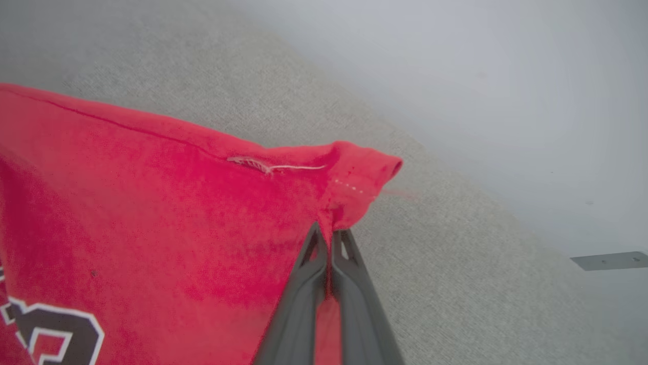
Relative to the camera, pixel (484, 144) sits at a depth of 388 millimetres.
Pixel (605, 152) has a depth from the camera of 297 millimetres.
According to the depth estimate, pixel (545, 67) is 265 millimetres from the camera.
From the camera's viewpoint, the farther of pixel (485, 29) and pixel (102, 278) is pixel (485, 29).
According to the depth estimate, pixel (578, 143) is 308 millimetres from the camera.
